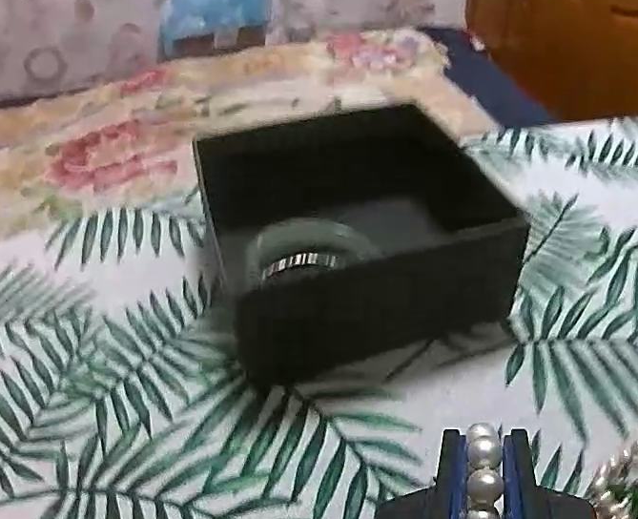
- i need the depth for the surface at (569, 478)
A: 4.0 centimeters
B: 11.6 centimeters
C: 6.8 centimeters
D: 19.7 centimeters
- D
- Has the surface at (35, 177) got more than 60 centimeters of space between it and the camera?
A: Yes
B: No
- A
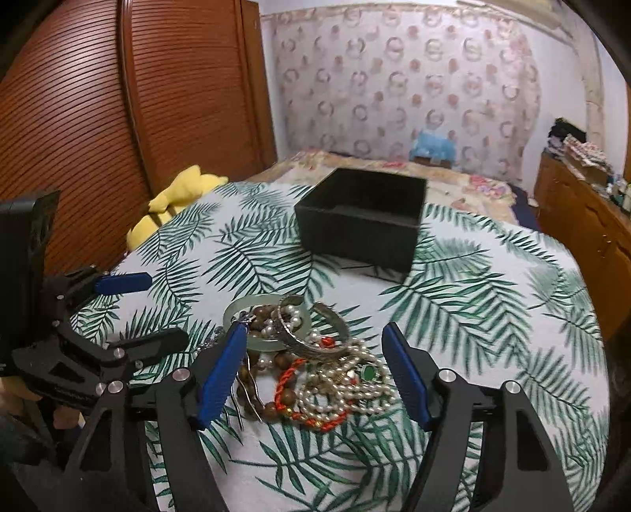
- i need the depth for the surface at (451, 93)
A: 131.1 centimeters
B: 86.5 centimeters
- A
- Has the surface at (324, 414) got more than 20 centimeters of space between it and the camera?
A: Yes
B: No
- B
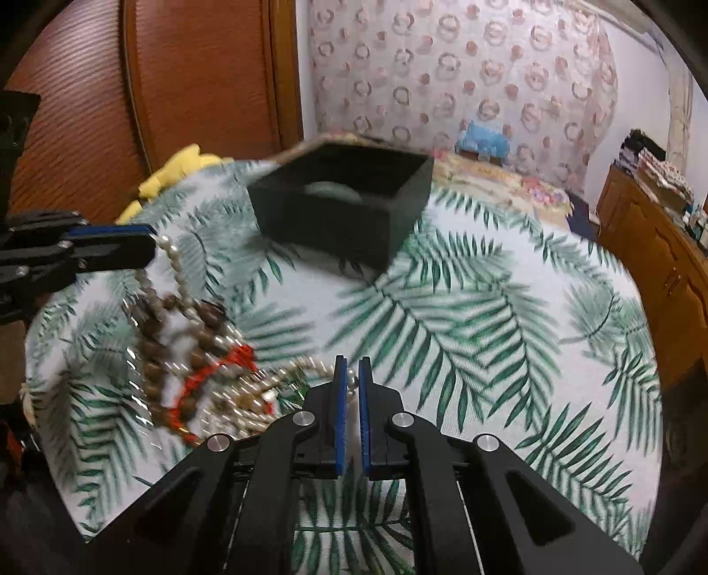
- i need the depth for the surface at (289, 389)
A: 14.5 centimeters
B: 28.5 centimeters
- A
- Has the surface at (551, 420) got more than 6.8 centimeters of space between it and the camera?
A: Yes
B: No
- A
